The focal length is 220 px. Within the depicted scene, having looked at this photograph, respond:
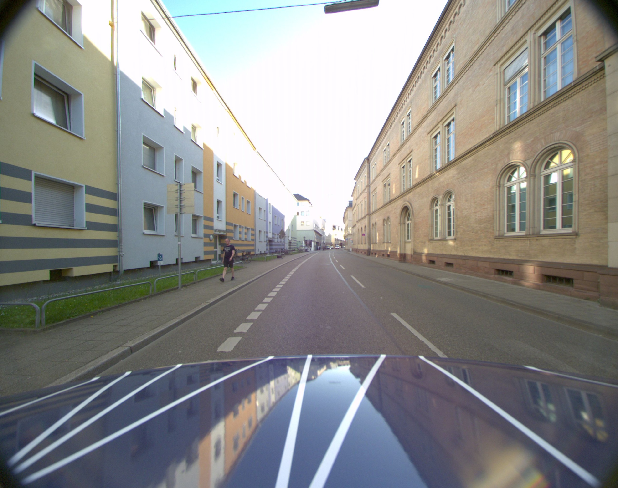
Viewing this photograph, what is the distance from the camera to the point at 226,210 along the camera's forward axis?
55.2ft

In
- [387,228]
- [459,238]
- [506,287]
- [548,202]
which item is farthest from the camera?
[387,228]

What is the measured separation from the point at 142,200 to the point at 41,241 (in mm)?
3725

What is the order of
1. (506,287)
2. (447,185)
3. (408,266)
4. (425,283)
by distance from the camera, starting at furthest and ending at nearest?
(408,266)
(447,185)
(425,283)
(506,287)

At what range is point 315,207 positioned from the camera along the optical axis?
7352cm

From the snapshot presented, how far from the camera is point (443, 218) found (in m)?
12.6

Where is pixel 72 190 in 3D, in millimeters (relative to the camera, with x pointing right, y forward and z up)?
(-7139, 6516, 1680)

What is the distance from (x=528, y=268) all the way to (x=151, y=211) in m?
15.1

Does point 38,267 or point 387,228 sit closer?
point 38,267

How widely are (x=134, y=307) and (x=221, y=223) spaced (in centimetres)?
1127

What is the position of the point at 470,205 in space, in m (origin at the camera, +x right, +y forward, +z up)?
(7.54, 10.19, 1.89)

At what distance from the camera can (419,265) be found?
1529 cm

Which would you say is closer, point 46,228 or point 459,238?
point 46,228

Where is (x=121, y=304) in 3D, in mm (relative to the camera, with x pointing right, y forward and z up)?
(-4826, 5558, -1489)

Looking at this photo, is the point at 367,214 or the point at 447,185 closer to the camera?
the point at 447,185

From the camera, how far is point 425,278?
420 inches

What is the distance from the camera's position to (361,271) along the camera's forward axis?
13.8 m

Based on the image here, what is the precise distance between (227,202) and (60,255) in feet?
38.1

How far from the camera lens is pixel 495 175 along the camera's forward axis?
28.7ft

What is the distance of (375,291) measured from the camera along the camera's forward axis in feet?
25.6

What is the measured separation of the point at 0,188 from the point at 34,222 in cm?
109

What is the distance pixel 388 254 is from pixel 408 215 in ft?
17.8

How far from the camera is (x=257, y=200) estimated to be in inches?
983
